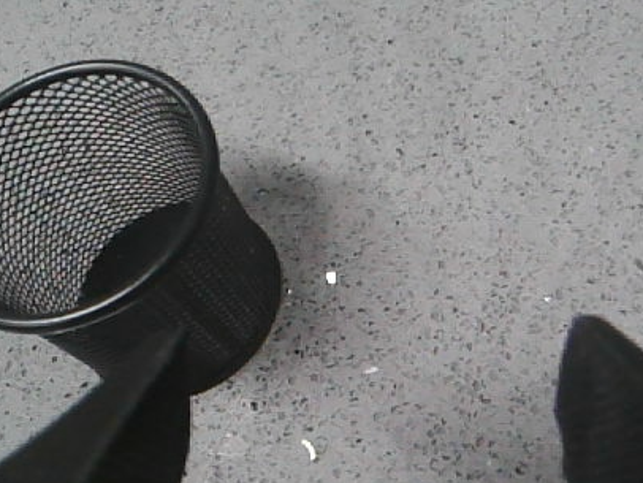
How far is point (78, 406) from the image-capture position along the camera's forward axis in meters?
0.096

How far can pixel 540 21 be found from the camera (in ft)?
1.137

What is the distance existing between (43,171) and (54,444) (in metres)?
0.208

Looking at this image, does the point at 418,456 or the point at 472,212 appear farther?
the point at 472,212

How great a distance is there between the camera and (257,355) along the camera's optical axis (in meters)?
0.304

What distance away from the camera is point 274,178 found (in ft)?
1.103

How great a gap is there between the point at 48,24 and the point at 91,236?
0.142 m

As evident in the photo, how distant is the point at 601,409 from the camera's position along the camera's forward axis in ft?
0.319

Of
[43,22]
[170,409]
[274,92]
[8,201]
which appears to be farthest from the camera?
[43,22]

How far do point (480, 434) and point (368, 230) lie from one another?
0.297ft

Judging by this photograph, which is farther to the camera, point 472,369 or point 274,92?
point 274,92

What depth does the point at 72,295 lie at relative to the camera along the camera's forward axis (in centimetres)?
31.4

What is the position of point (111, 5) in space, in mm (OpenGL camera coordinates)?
(-107, 121, -397)

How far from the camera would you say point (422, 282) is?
305mm

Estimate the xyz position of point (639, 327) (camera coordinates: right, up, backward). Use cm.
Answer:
(11.6, -3.1, -28.1)

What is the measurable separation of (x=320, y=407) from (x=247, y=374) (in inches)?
1.22

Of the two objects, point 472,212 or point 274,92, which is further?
point 274,92

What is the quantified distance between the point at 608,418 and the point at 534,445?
0.189 metres

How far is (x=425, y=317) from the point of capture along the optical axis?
29.8 centimetres

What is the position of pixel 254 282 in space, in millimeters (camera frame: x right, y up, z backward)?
(-24, -15, -284)

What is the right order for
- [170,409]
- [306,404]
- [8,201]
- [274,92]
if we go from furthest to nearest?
[274,92], [306,404], [8,201], [170,409]

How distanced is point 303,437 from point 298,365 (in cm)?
2.7

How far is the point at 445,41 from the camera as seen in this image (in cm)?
35.1
